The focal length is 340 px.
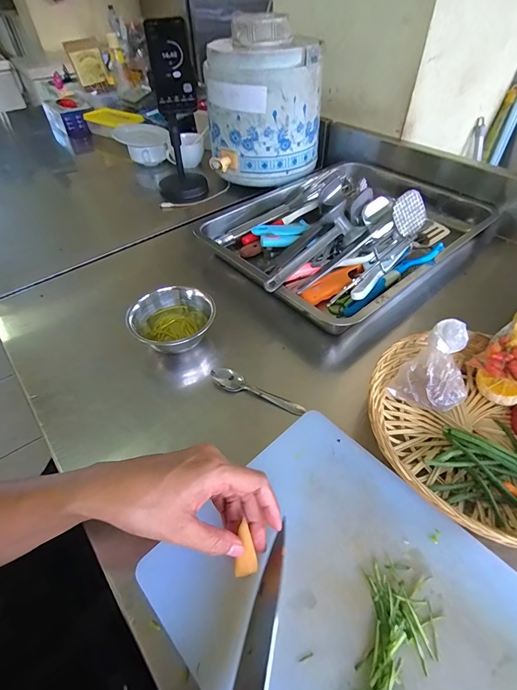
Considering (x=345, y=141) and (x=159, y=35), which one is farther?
(x=345, y=141)

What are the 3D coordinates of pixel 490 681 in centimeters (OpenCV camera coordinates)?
(16.0, 23.2, 23.8)

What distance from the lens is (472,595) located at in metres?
0.268

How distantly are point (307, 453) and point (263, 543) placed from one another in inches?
3.80

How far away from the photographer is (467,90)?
0.759 m

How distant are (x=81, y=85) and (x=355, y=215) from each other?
119.5 cm

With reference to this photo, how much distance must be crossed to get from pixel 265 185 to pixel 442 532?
698mm

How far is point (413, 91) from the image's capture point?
25.97 inches

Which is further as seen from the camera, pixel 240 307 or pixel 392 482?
pixel 240 307

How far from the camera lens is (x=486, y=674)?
240mm

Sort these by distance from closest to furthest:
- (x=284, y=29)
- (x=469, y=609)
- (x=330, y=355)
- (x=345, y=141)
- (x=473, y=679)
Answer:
(x=473, y=679) → (x=469, y=609) → (x=330, y=355) → (x=284, y=29) → (x=345, y=141)

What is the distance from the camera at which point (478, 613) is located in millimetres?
261

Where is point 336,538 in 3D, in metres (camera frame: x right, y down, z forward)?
(0.068, 0.168, 0.301)

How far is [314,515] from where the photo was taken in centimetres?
31.3

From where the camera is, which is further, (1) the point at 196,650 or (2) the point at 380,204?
(2) the point at 380,204

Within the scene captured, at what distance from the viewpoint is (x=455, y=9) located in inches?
24.06

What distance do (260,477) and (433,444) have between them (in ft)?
0.652

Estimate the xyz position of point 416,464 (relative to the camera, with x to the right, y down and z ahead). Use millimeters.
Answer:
(155, 117, 338)

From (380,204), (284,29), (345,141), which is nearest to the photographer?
(380,204)

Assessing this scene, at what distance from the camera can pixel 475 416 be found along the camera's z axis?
0.378 meters

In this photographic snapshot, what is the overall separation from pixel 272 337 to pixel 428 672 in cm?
38.7

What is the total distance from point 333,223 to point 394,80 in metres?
0.391

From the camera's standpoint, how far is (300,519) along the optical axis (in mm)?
310
